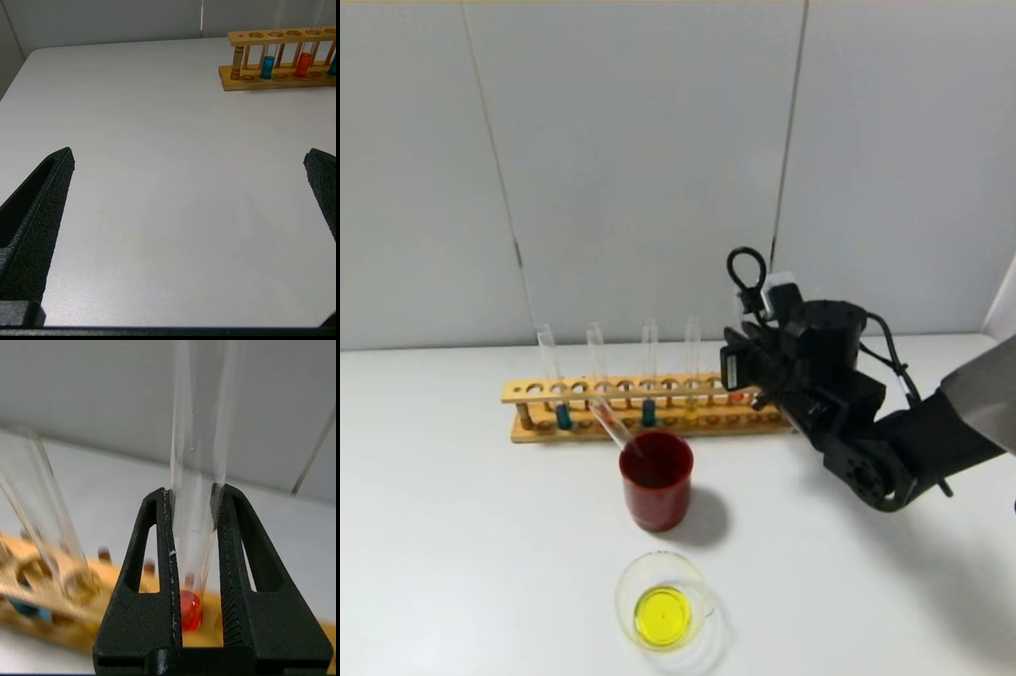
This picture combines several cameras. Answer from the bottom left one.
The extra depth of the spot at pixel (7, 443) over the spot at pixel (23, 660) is 165 millimetres.
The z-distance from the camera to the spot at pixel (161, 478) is 362 millimetres.
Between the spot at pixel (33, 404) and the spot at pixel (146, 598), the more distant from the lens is the spot at pixel (33, 404).
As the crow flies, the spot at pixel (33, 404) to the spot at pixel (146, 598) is 346 millimetres.
